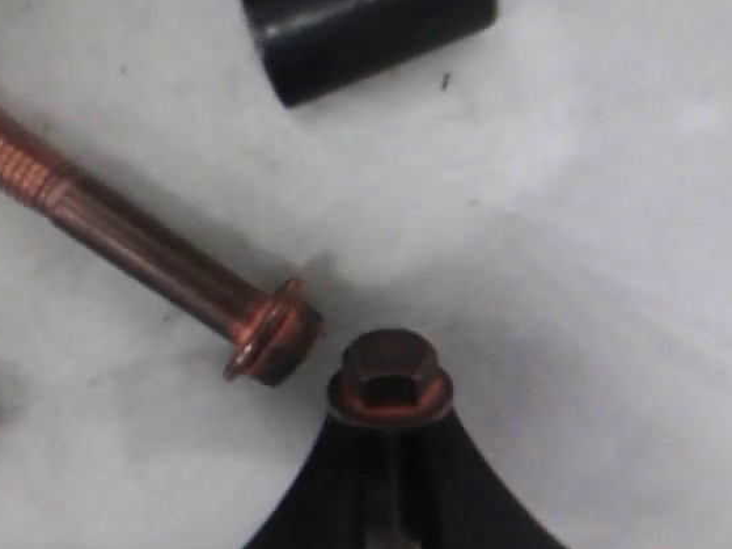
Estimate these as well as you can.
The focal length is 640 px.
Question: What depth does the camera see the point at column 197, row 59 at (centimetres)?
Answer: Around 11.2 centimetres.

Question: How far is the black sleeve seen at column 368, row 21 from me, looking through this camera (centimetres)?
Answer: Around 9.4 centimetres.

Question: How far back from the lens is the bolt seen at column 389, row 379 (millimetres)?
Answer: Around 97 millimetres.

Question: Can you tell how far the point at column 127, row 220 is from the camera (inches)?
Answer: Around 4.4 inches.

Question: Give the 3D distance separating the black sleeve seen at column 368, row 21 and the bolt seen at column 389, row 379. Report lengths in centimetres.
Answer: Around 5.3 centimetres.

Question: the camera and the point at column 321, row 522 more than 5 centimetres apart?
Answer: Yes.

